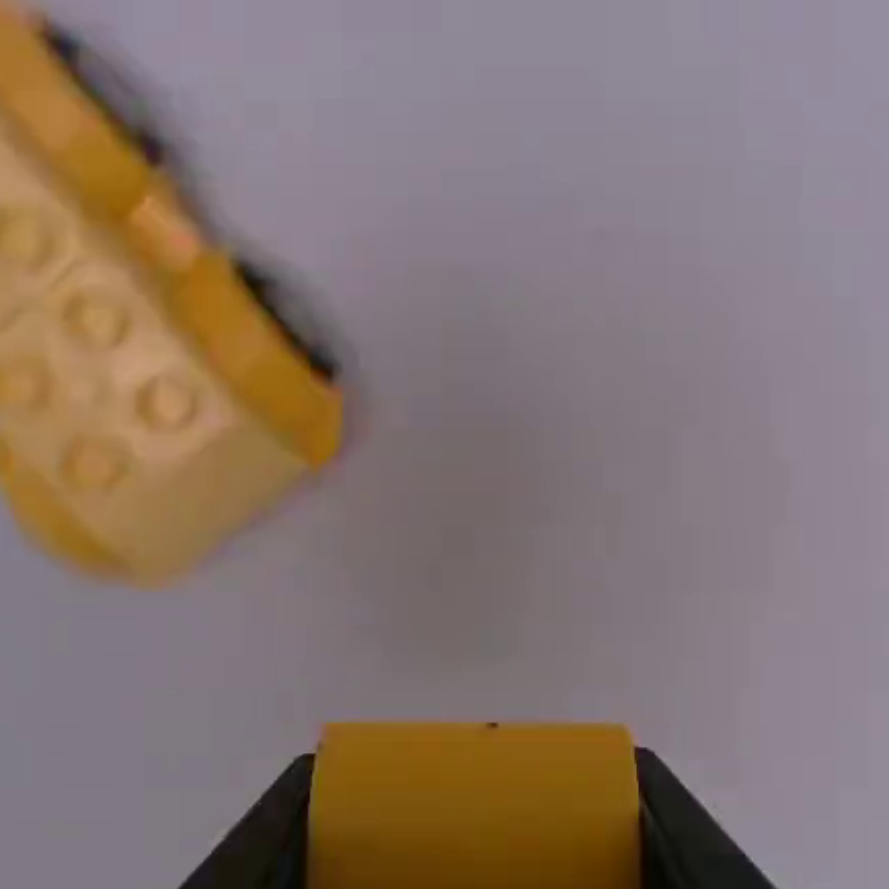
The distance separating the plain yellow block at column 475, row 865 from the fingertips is 18 mm.
